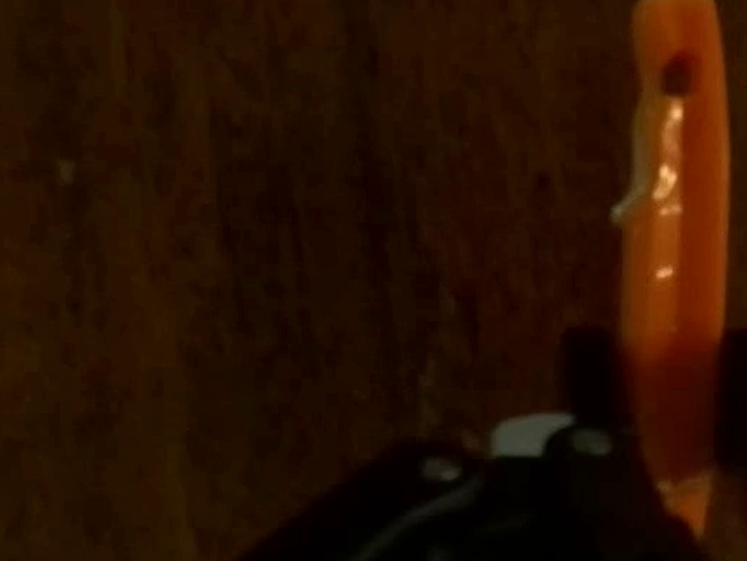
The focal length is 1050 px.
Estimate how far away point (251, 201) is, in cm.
18.0
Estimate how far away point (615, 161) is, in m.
0.187
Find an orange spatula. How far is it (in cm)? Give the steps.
Location: (673, 230)
Opposite edges: (621, 263), (729, 266)
Apparent size = √((729 − 621)² + (266 − 263)²) = 108 px
Real size ≈ 1.6 cm
Depth = focal length × real size / apparent size = 1050 × 1.6 / 108 = 15.6 cm
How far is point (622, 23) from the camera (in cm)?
18.5
